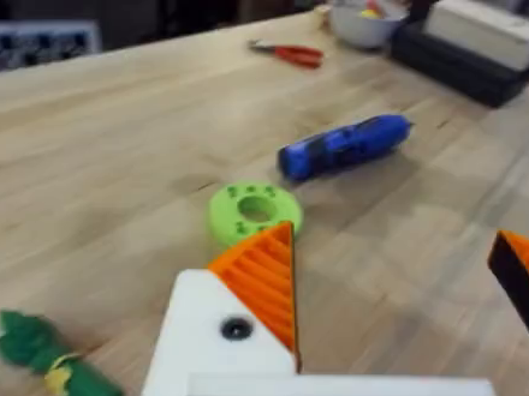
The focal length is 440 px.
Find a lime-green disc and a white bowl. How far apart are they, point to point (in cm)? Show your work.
Lime-green disc: pixel (250, 205), depth ≈ 43.3 cm
White bowl: pixel (364, 31), depth ≈ 80.5 cm
Difference in the image plane ≈ 37.6 cm
Depth difference = 80.5 - 43.3 = 37.2 cm
Straight-line distance = √(difference in the image plane² + depth difference²) = √(37.6² + 37.2²) = 52.9 cm
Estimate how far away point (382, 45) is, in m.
0.85
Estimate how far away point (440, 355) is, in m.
0.36
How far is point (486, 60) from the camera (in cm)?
75.9
